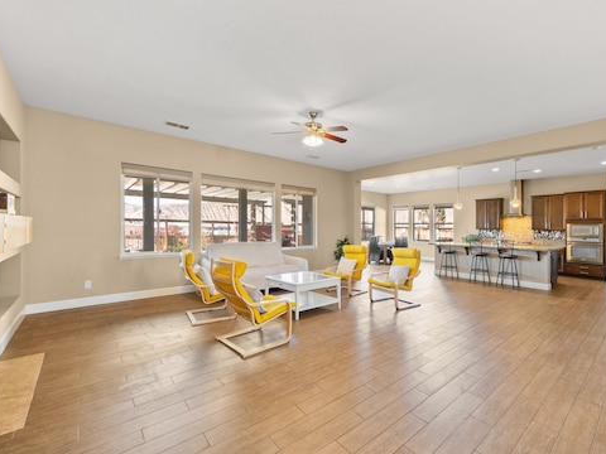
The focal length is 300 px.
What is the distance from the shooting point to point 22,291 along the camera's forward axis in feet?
15.2

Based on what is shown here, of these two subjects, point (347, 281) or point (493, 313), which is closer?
point (493, 313)

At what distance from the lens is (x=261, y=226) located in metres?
7.27

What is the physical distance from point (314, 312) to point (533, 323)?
305 centimetres

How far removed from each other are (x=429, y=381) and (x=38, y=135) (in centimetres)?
600

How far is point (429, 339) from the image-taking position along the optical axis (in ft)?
11.0

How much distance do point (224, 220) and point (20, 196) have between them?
307 cm

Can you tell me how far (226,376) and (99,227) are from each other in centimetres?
388

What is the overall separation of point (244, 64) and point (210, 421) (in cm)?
313

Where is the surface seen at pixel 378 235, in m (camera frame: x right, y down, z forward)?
(3.34, 0.36, 12.78)

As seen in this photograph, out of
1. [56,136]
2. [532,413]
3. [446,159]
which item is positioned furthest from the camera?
[446,159]

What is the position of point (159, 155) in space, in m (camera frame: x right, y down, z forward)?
(-2.51, -1.28, 5.75)

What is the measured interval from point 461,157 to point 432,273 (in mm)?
3845

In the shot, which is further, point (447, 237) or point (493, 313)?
point (447, 237)

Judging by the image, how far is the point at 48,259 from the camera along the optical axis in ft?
16.2

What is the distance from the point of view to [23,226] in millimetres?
2925

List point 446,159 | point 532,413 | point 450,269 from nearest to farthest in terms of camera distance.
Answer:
point 532,413 < point 446,159 < point 450,269

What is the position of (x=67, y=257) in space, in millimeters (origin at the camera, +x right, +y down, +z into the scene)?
(-3531, 475, 5058)

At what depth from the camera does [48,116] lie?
16.0ft

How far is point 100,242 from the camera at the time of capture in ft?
17.4

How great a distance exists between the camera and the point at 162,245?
5950mm

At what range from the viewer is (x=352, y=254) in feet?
20.2

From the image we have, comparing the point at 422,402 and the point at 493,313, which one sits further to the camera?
the point at 493,313
